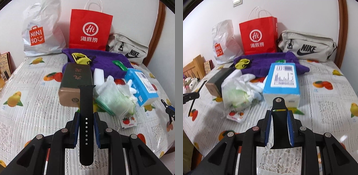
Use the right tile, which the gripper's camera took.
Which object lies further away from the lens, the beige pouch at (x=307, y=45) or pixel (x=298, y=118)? The beige pouch at (x=307, y=45).
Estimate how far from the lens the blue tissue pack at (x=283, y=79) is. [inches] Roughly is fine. 9 in.
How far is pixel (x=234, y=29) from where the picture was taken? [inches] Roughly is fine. 21 in.
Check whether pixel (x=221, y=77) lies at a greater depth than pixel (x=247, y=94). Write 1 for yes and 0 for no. 1
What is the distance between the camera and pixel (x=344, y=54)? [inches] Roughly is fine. 16 in.
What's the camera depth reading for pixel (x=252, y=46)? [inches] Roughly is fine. 20 in.
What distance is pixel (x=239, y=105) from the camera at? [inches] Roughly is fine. 8 in.
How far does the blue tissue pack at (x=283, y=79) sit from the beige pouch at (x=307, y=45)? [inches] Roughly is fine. 13 in.
